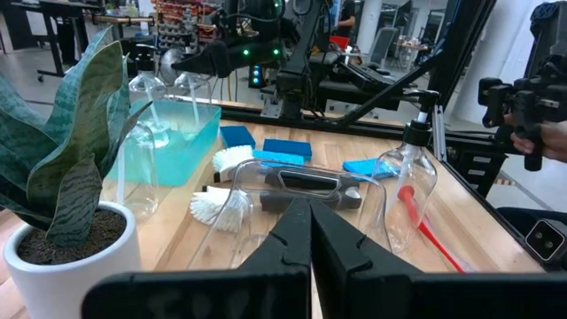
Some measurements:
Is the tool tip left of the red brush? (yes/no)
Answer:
Yes
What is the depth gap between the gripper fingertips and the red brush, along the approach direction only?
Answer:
226 mm
